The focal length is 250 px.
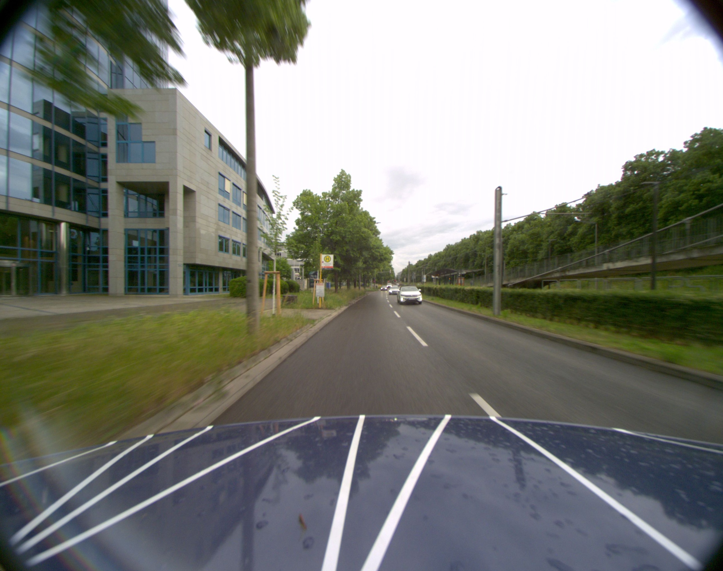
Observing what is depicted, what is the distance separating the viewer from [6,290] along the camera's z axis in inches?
767

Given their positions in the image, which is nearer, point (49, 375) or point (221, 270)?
point (49, 375)

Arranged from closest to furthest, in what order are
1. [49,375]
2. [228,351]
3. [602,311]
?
1. [49,375]
2. [228,351]
3. [602,311]

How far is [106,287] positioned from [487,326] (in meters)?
34.7

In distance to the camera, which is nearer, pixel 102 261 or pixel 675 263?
pixel 675 263

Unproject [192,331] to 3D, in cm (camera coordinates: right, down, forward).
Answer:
(-333, 85, 496)

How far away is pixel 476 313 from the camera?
13.3 meters

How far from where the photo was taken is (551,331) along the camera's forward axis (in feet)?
26.3

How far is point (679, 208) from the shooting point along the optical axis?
96.7ft

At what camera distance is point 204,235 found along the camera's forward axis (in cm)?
2585

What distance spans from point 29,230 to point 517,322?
41108 millimetres

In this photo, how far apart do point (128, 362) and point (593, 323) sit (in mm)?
11213

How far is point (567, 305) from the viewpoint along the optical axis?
29.7 ft

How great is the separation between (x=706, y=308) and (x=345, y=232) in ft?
64.7

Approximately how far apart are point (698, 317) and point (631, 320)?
1.41m

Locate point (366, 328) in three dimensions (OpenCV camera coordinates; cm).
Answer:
(16, 164, 1035)

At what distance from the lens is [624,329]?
7.22 meters

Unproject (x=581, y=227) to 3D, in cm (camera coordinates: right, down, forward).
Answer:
(3910, -1085, 4546)

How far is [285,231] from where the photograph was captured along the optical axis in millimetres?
9721

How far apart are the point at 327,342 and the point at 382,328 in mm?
3305

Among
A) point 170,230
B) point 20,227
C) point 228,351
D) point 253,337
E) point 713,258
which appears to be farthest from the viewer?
point 20,227

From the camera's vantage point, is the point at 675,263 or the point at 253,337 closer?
the point at 253,337

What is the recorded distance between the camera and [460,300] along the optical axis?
20.2m
